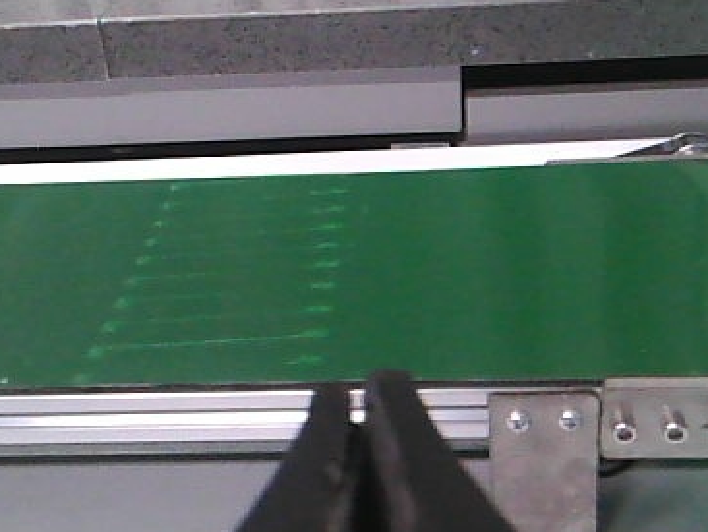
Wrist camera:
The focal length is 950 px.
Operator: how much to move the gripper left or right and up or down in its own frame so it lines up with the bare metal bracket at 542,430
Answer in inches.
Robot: 2.2 inches right, then 4.1 inches down.
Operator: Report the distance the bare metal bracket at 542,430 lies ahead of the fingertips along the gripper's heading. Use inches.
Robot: 6.1 inches.
